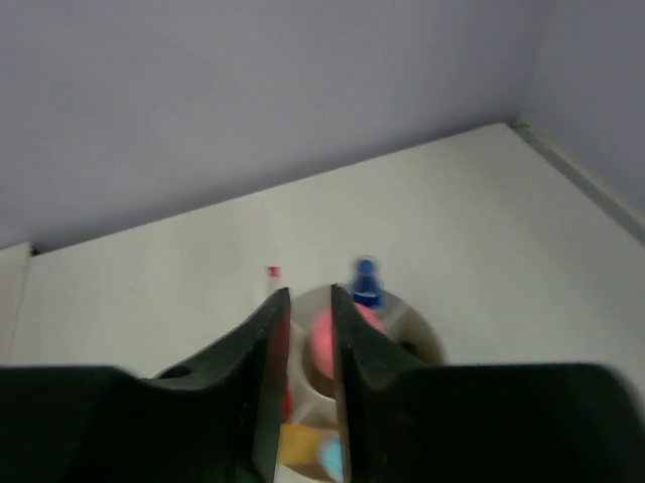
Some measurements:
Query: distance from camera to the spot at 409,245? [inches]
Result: 17.8 inches
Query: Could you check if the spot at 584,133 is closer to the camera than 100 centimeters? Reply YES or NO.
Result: YES
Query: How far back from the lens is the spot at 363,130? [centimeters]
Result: 55.2 centimeters
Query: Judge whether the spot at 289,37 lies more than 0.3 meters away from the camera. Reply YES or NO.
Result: YES
